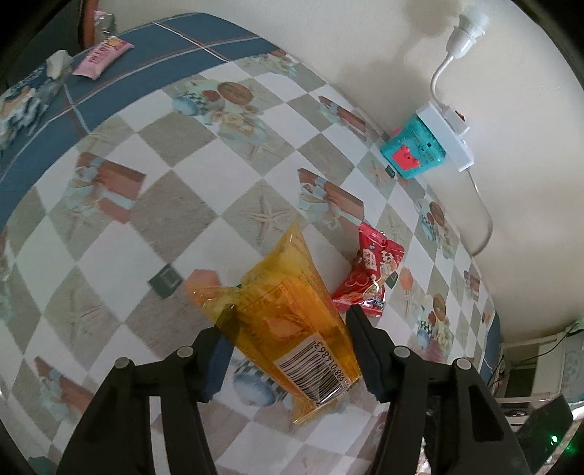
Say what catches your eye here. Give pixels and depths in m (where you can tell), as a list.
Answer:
- red snack packet (372, 270): 0.187 m
- white power strip (447, 135): 0.231 m
- checkered tablecloth (145, 219): 0.155 m
- orange snack packet (292, 311): 0.087 m
- small pink packet (104, 59)
- teal box (414, 154): 0.276 m

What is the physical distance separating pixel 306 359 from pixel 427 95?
39.7 centimetres

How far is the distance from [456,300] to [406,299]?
167 millimetres

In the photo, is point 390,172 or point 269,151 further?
point 390,172

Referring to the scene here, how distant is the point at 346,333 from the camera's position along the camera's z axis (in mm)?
96

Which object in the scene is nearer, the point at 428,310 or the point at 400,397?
the point at 400,397

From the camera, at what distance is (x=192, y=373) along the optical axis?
0.214 feet

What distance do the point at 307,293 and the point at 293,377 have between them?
3.8 cm

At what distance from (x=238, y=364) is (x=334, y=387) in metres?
0.097

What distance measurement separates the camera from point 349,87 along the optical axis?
31.2 centimetres

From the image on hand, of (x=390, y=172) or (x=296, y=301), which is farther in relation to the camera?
(x=390, y=172)

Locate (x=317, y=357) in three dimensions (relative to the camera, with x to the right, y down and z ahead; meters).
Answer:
(0.011, 0.045, 0.088)

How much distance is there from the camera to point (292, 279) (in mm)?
89

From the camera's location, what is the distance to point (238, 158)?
205mm

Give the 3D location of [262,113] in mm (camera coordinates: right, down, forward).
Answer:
(-35, -166, 233)

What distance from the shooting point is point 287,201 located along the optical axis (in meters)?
0.216

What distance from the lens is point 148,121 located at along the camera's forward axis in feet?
0.558

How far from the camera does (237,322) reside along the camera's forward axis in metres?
0.086
